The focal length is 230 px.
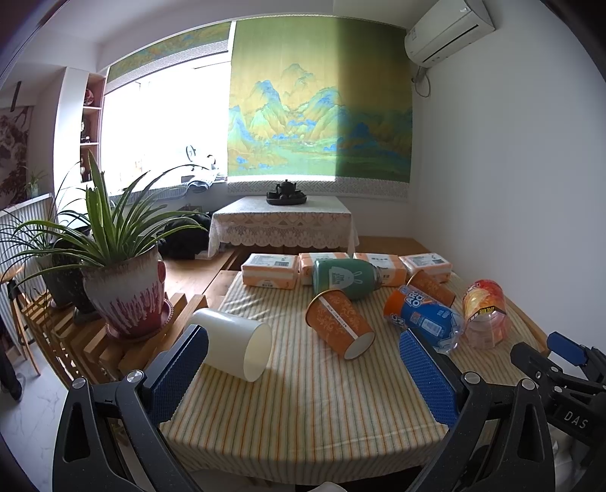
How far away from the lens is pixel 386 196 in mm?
1746

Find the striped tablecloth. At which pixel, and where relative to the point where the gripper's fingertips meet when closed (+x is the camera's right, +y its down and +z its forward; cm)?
(311,409), offset (0.7, 13.3, 8.9)

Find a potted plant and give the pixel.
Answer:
(121,288)

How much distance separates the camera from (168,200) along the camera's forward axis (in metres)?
1.737

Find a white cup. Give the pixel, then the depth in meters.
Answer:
(235, 343), 0.228 meters

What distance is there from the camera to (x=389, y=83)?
4.519 ft

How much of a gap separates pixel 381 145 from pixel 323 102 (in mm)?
555

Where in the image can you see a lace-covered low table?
(284, 223)

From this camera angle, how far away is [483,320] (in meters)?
0.266

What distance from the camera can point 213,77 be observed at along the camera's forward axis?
1737 mm

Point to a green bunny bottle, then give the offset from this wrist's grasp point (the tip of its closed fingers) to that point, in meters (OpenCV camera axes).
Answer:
(347,274), offset (0.073, -0.007, 0.265)

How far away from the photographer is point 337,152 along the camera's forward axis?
1.627 m

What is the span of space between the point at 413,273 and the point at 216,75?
2.585 meters

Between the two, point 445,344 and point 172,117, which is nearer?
point 445,344

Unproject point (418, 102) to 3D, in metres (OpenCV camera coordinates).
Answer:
(0.927, -1.270, 1.418)

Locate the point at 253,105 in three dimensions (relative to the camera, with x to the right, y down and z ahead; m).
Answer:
(-0.394, -1.171, 1.479)

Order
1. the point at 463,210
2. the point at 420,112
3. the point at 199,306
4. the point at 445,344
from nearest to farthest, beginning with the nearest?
1. the point at 445,344
2. the point at 199,306
3. the point at 463,210
4. the point at 420,112

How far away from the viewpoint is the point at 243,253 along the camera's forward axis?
4.416ft

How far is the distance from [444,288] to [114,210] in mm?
581

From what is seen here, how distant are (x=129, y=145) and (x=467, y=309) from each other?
10.589 feet

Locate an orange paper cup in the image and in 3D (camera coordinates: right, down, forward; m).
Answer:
(339, 324), at (0.044, 0.084, 0.285)

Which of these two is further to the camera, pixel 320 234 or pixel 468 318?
pixel 320 234

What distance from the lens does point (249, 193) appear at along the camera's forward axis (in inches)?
68.23
